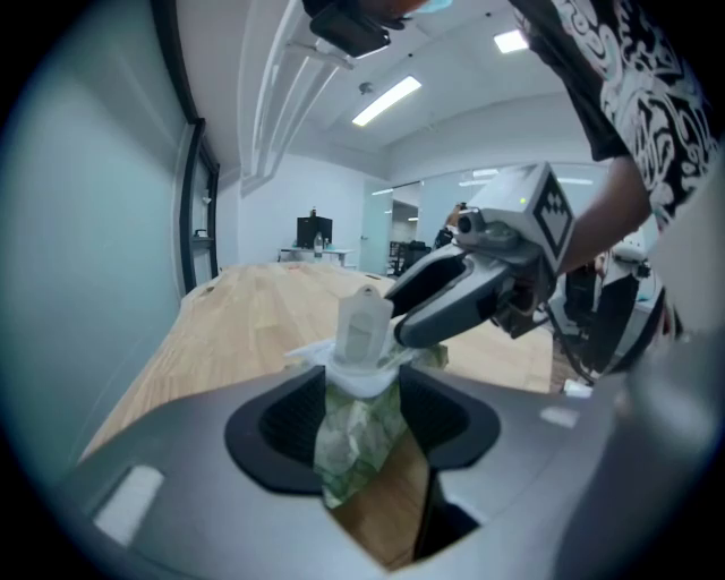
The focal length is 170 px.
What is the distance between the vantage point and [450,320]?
0.351 feet

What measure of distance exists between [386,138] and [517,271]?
15.525 feet

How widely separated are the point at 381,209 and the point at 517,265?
432.1 centimetres

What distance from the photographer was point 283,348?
0.246m

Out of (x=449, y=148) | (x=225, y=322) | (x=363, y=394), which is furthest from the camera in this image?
(x=449, y=148)

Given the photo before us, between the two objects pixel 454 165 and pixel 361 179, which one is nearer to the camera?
pixel 454 165

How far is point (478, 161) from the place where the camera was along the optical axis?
244.1 centimetres

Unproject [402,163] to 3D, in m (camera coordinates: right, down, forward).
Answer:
(0.932, -3.029, 3.757)

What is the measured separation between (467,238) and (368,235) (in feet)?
13.041

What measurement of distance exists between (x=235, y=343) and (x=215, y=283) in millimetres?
433

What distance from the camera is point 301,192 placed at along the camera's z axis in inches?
115.78

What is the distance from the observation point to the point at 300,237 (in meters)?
2.651

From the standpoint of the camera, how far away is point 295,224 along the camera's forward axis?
3.001m

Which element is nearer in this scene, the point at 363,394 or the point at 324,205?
the point at 363,394

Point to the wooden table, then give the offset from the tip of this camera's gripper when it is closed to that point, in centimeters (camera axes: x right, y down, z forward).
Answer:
(249,316), offset (-25.8, 1.9, 21.4)

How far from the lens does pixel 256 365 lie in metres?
0.199

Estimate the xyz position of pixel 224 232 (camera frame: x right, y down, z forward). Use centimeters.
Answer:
(-177.0, -63.6, 174.4)

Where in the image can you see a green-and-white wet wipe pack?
(358,436)

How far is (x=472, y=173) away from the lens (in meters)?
2.611
